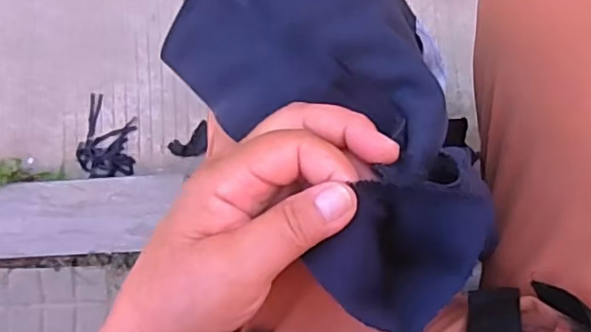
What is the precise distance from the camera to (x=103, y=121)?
100.3cm

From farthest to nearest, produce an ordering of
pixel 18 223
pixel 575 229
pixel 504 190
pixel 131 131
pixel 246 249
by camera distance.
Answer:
pixel 131 131 → pixel 18 223 → pixel 504 190 → pixel 575 229 → pixel 246 249

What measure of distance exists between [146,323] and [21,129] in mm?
842

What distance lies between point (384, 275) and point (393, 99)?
0.09 metres

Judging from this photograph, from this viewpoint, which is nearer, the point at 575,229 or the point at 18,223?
the point at 575,229

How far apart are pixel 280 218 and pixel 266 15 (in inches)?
4.76

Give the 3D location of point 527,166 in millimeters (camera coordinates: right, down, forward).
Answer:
(143, 1, 362)

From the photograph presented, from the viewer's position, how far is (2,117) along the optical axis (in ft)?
3.41

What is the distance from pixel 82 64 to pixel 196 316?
0.84m

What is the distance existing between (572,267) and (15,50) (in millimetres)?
964

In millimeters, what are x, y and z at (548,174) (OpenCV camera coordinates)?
(152, 5, 352)

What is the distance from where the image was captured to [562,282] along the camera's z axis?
1.161 ft

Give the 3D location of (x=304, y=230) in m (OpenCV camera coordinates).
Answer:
(0.004, 0.028, 0.265)

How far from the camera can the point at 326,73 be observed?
31.3 centimetres

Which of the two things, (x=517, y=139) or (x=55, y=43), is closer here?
(x=517, y=139)

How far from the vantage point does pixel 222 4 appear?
339 mm

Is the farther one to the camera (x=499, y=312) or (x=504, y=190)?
(x=504, y=190)

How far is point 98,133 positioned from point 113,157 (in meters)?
0.05

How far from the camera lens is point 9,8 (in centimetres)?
105.5

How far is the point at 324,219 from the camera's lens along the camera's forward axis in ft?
0.88

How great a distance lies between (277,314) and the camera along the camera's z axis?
0.35m

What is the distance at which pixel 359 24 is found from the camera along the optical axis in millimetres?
325

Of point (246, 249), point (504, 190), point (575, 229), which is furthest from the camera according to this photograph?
point (504, 190)
